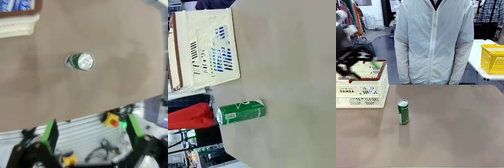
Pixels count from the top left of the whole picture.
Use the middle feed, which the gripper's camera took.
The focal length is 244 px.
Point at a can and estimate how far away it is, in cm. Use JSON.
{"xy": [241, 111], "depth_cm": 64.5}
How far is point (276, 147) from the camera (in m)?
0.682
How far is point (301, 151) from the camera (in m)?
0.574
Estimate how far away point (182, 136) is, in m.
3.085
